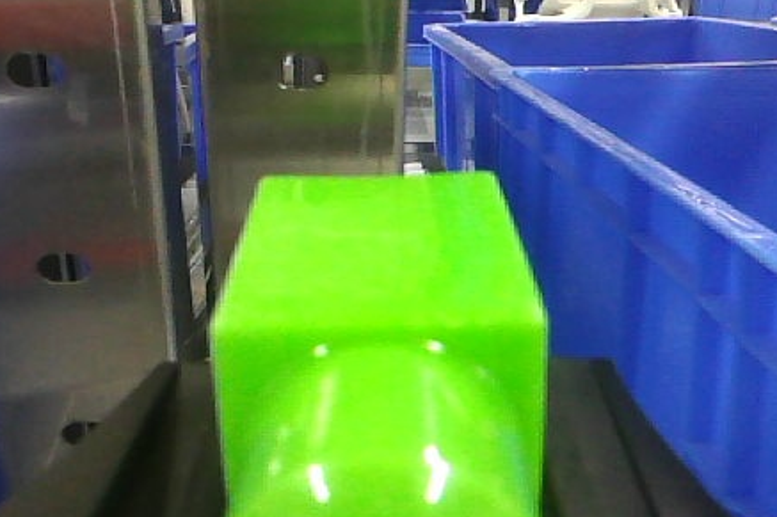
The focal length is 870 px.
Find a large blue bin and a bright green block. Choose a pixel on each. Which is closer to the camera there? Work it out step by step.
Large blue bin: pixel (745, 317), depth ≈ 24.0 cm
Bright green block: pixel (381, 317), depth ≈ 8.6 cm
Comparison: 8.6 < 24.0
Closer: bright green block
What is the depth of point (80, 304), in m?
0.207
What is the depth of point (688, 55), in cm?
105.8
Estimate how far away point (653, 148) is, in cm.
61.0
